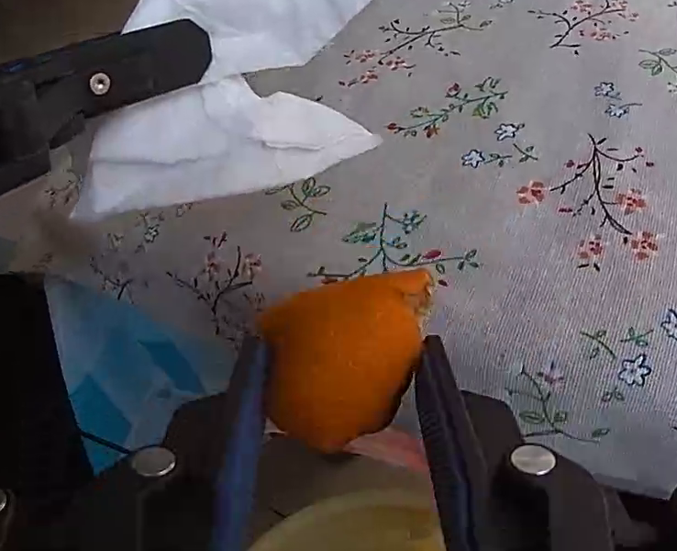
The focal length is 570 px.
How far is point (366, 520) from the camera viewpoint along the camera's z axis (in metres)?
0.334

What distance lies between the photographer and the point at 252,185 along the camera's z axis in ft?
0.487

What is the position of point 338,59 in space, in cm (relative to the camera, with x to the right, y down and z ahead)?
(0.0, -11.0, 27.2)

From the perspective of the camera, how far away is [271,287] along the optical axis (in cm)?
20.0

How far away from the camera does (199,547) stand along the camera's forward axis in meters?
0.065

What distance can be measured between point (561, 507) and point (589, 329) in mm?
90

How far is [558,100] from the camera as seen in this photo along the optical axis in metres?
0.202

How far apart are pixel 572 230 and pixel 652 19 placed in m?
0.131

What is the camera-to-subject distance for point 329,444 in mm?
111

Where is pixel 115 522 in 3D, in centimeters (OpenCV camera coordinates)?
(-2.9, 3.3, 6.4)

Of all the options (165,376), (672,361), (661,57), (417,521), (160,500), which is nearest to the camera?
(160,500)

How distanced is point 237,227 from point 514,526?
6.81 inches

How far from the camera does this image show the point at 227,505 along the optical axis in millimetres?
73

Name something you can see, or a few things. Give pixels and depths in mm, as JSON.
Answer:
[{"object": "tissue", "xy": [250, 61], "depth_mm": 147}, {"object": "blue bag", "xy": [124, 364], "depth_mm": 364}]

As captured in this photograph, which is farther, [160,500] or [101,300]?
[101,300]

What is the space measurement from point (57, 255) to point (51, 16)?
8.127 feet

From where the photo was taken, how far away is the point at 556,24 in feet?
0.758

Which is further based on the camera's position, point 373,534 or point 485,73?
point 373,534
